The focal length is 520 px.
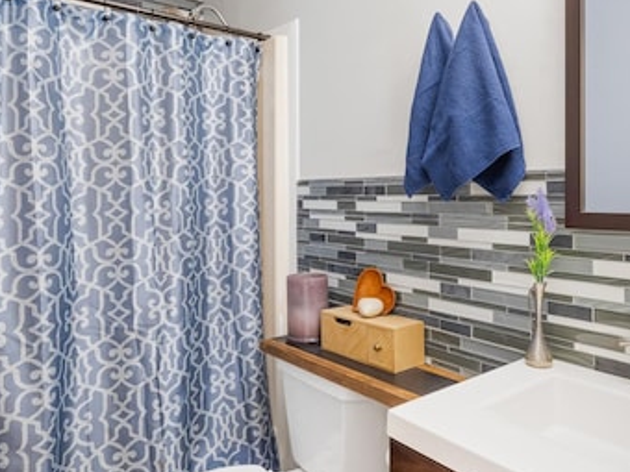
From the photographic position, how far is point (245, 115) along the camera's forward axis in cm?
195

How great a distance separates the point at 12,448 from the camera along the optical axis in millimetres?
1543

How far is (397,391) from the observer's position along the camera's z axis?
1260 millimetres

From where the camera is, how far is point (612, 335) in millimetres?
1071

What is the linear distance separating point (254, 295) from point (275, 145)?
0.57 metres

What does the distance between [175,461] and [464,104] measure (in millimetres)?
1487

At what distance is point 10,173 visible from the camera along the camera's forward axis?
1.53 meters

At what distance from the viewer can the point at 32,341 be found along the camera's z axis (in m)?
1.57

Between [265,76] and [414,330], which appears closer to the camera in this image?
[414,330]

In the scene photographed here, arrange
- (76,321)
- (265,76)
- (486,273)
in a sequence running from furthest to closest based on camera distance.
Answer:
(265,76) → (76,321) → (486,273)

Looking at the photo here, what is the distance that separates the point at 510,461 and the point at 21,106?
1.56 m

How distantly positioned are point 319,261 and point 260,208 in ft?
1.09

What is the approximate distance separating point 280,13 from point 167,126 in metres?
0.68

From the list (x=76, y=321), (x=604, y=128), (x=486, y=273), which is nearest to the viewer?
(x=604, y=128)

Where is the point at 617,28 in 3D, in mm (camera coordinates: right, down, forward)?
(642, -440, 1025)

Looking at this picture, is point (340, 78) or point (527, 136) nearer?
point (527, 136)

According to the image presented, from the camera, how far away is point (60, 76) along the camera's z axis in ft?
5.21

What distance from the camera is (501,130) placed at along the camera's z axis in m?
1.16

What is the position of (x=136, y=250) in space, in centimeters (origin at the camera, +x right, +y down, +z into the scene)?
(-57, 4, 172)

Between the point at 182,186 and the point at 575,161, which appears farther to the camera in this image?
the point at 182,186

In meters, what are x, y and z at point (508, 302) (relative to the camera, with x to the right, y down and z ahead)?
(0.48, 0.16, 1.27)

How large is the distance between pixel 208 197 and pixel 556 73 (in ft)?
4.03

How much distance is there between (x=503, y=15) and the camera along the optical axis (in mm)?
1225
